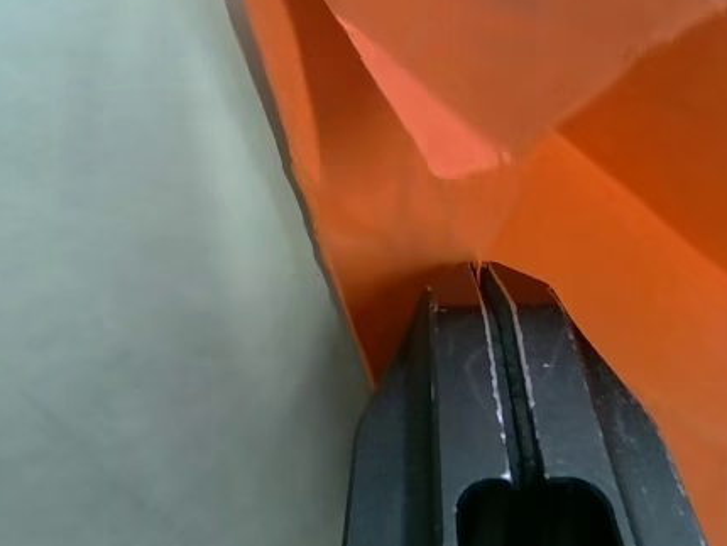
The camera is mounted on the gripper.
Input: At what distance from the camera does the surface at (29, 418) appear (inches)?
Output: The surface at (29, 418) sits about 3.1 inches away.
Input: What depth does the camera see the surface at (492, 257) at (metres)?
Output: Maybe 0.104 metres.
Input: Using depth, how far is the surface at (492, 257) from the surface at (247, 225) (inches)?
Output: The distance is about 1.5 inches.
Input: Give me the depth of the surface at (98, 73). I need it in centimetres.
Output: It's 10.1 centimetres away.
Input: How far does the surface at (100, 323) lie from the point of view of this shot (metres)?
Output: The depth is 0.085 metres.
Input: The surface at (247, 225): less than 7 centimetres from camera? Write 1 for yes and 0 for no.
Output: 0
